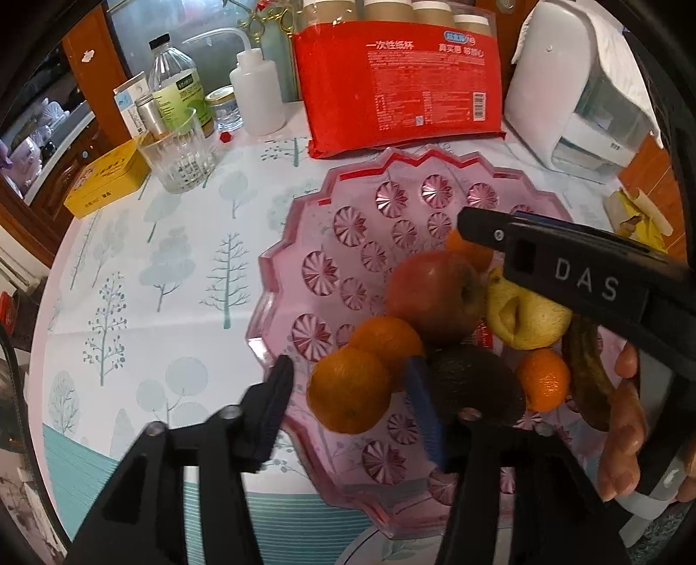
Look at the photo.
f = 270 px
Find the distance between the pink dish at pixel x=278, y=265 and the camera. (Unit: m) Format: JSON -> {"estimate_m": 0.149}
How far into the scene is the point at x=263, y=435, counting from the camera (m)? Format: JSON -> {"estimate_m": 0.069}
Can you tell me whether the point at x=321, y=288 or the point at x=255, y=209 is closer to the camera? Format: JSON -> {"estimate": "point at x=321, y=288"}
